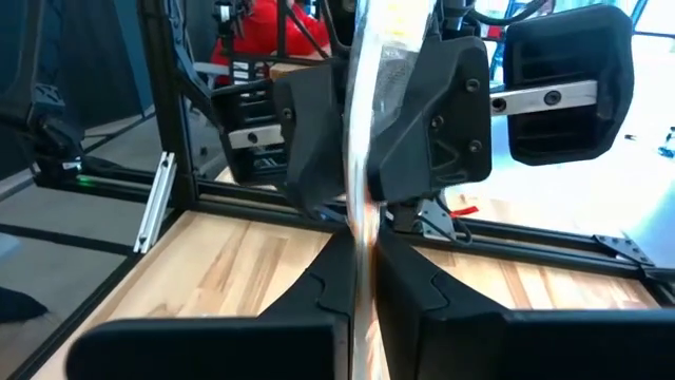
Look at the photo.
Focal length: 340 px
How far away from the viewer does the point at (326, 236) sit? 21.6 in.
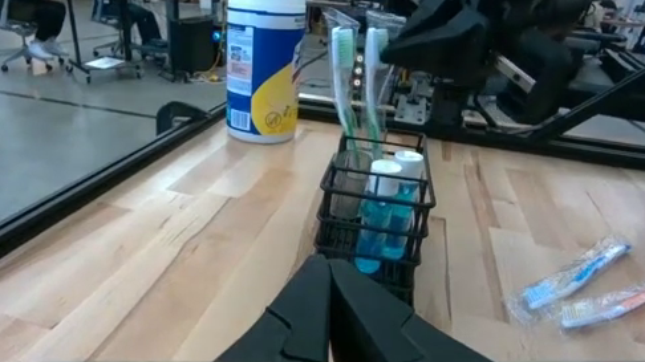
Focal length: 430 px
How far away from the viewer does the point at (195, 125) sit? 26.3 in.
